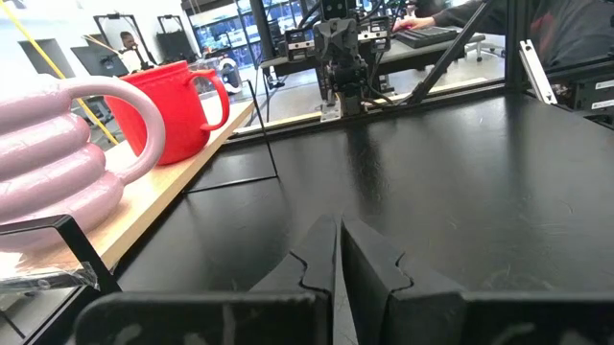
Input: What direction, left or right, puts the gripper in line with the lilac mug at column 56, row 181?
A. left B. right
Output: A.
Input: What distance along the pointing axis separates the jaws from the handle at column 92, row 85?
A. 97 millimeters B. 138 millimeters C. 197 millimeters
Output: B.
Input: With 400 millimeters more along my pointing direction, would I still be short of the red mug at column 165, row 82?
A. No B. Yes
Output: A.
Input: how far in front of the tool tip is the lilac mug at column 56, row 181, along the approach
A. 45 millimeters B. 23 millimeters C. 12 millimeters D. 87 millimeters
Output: D.
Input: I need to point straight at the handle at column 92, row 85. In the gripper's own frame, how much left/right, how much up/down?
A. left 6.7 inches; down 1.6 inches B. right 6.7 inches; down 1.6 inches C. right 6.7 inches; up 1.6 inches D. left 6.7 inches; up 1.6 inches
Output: D.
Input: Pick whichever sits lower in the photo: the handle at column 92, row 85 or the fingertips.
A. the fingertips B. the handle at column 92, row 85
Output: A.
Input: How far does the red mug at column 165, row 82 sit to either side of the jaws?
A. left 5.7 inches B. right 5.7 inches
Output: A.
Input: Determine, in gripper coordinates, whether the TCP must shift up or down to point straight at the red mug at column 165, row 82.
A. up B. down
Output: A.
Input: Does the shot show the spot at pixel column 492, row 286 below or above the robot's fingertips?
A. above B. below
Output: B.
